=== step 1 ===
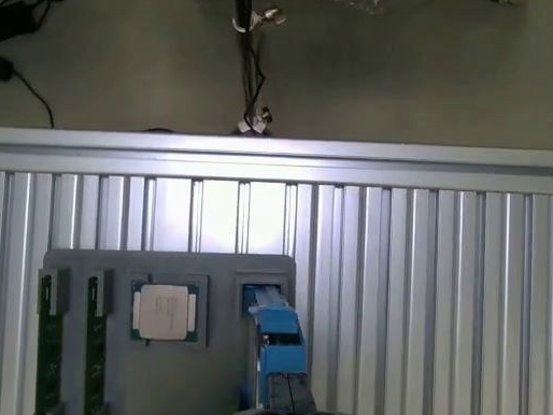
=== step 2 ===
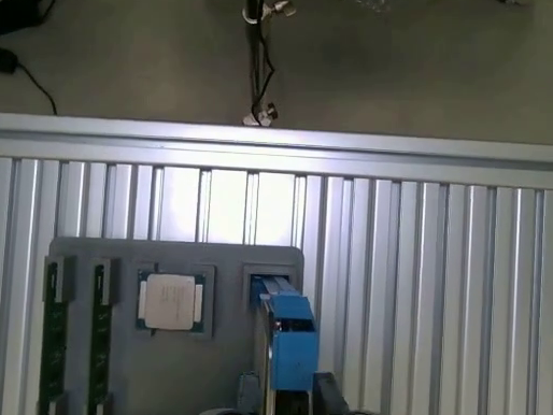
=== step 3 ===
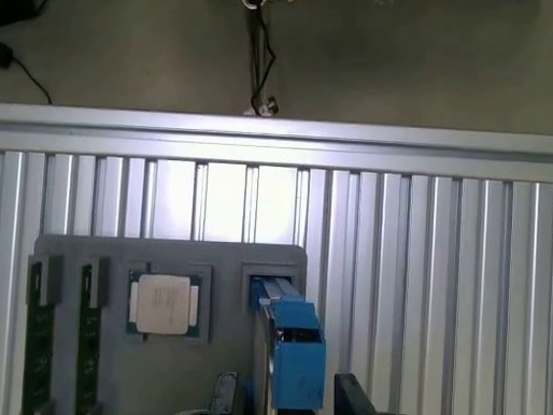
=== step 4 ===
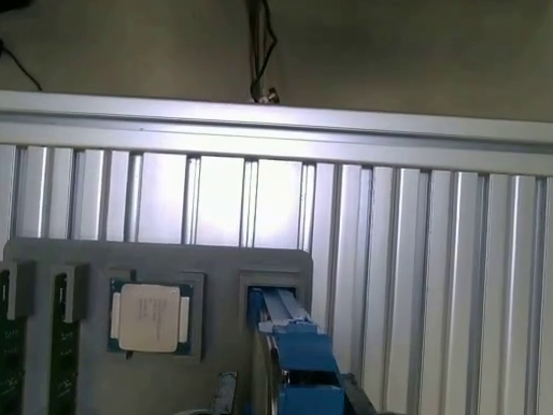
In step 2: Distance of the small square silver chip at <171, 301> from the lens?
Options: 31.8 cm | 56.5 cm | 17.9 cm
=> 31.8 cm
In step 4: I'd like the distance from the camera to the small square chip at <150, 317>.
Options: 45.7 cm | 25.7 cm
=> 25.7 cm
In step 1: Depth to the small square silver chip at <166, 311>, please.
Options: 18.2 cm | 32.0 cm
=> 32.0 cm
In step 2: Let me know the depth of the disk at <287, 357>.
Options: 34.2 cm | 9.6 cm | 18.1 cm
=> 18.1 cm
